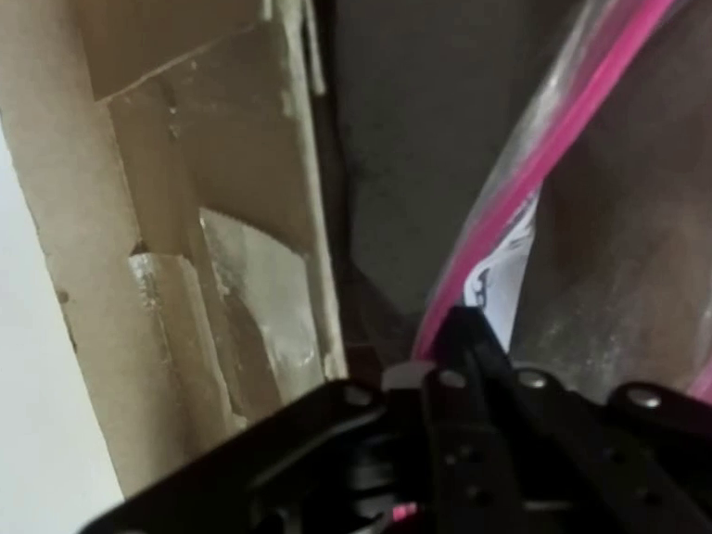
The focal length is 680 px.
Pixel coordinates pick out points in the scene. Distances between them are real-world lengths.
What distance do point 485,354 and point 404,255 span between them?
212mm

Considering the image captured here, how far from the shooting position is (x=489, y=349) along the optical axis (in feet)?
0.470

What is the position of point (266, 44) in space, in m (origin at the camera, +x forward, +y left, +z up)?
(0.128, 0.017, 0.042)

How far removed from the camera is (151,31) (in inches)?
6.18

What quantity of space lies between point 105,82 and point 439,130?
16.4 cm

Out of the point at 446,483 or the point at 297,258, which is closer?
the point at 446,483

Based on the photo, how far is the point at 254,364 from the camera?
0.598 ft

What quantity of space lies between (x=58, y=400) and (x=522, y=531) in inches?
15.04

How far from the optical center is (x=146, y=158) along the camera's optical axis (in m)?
0.193

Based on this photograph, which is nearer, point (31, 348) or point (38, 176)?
point (38, 176)

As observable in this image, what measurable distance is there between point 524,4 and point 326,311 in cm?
17.8

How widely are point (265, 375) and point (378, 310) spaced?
0.658ft

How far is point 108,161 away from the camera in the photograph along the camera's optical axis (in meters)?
0.207

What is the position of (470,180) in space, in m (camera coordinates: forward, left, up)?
(0.311, -0.051, 0.039)

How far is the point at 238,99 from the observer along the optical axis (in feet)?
0.473

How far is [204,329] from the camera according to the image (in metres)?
0.203

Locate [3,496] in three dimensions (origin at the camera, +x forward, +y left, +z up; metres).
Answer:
(0.428, 0.229, -0.149)

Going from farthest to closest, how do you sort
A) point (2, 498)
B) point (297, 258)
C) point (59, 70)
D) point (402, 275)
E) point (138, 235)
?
point (2, 498)
point (402, 275)
point (138, 235)
point (59, 70)
point (297, 258)

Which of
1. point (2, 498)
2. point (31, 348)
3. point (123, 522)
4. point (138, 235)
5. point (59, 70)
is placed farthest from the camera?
point (2, 498)

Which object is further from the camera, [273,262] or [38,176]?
[38,176]

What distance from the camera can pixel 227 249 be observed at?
6.82 inches

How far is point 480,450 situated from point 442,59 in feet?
0.742

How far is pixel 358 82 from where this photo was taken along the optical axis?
0.319 meters
